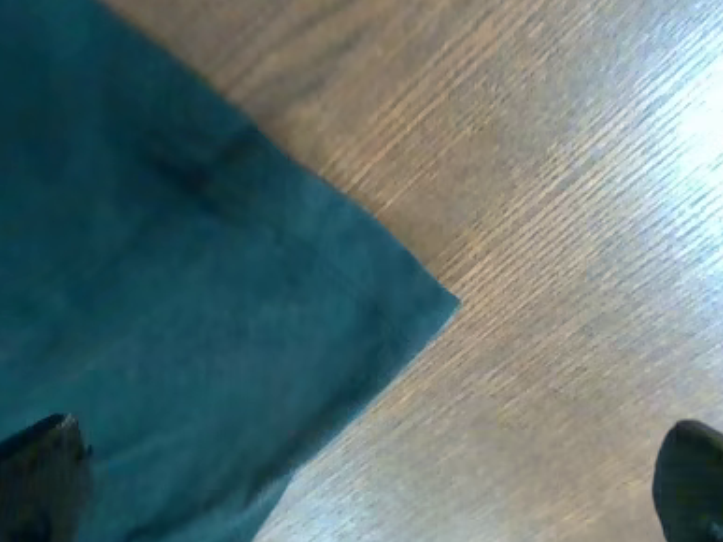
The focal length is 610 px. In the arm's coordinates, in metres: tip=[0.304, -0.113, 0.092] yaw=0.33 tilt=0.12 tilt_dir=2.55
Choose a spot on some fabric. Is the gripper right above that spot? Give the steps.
Fabric: at (68, 253)
Spot straight below the gripper: (398, 229)
Gap right in the picture ≈ -0.112 m
Gap up in the picture ≈ -0.012 m
Picture right, in the arm's axes = (cos(yaw), sin(yaw)) = (cos(0.33), sin(0.33)) = (0.946, 0.324)
Picture up, in the arm's axes = (-sin(yaw), cos(yaw)) = (-0.324, 0.946)
Move = gap right * picture right + gap up * picture up = -0.112 * (0.946, 0.324) + (-0.012) * (-0.324, 0.946) = (-0.102, -0.048) m
Goal = tip + move = (0.304, -0.113) + (-0.102, -0.048) = (0.202, -0.161) m
Distance to move = sqrt((-0.102)^2 + (-0.048)^2) = 0.113 m
Lined up (within 0.02 m)? 0.113 >= 0.02, so no
